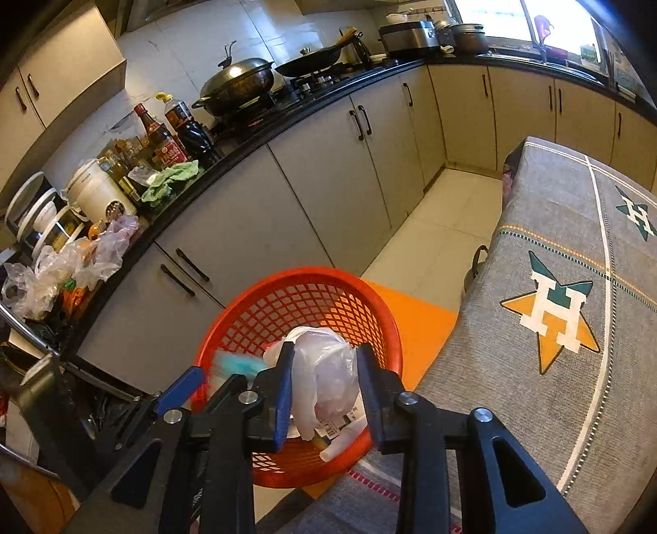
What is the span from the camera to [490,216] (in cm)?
107.7

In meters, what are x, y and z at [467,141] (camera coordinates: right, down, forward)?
(0.864, -0.859, 1.156)

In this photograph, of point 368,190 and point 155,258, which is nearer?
point 155,258

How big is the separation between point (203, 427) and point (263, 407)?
2.2 cm

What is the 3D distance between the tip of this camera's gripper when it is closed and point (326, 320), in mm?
161

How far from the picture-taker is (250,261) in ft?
2.335

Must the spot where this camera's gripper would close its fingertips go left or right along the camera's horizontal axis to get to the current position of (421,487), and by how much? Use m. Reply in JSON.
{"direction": "right", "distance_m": 0.021}

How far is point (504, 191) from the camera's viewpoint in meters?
0.442

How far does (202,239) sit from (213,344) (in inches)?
16.57

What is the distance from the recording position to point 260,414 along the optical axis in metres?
0.072

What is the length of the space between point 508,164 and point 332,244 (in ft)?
2.190

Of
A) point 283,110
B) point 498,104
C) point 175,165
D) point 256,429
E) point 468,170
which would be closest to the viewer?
point 256,429

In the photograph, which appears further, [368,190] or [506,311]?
[368,190]

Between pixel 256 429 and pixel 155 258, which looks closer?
pixel 256 429

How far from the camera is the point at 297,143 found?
663 mm

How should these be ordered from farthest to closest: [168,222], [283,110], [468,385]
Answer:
1. [283,110]
2. [168,222]
3. [468,385]

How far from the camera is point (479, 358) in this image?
14.4cm

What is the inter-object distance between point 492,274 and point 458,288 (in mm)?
875

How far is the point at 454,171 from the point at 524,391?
5.439 feet

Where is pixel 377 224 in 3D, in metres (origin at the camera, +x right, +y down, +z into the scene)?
(0.240, -0.267, 1.091)

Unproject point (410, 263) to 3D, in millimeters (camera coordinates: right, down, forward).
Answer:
(397, -90, 1104)

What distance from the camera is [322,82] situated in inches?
29.79

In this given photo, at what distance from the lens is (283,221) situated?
743mm

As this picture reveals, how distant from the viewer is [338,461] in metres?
0.131

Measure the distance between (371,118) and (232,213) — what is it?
2.175ft

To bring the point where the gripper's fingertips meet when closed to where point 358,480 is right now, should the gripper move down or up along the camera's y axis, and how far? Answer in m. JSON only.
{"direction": "down", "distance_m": 0.091}

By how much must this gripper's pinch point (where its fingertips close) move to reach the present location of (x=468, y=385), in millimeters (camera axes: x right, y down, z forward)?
(95, 31, 8)
